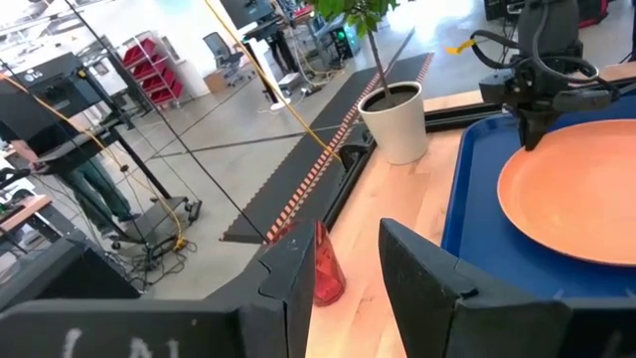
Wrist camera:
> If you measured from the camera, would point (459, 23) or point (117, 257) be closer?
point (117, 257)
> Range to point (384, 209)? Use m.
0.63
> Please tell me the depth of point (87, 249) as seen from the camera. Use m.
2.03
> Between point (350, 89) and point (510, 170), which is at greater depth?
point (350, 89)
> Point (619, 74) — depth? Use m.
0.65
